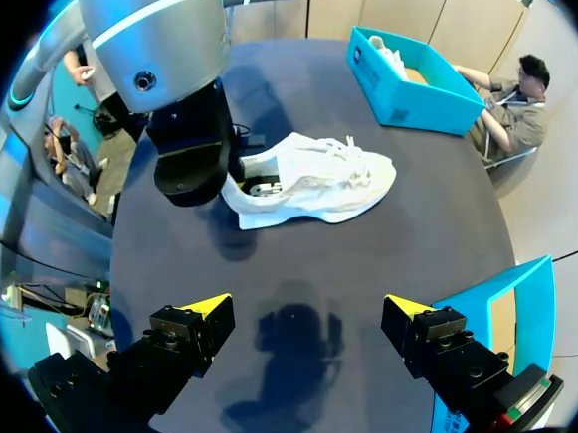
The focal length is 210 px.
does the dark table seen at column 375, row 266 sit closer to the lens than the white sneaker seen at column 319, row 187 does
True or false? false
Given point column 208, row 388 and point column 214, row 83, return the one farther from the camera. point column 208, row 388
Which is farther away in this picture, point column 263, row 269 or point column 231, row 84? point column 231, row 84
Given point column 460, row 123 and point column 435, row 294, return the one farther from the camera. point column 460, row 123
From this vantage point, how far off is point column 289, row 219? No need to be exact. 0.36 m
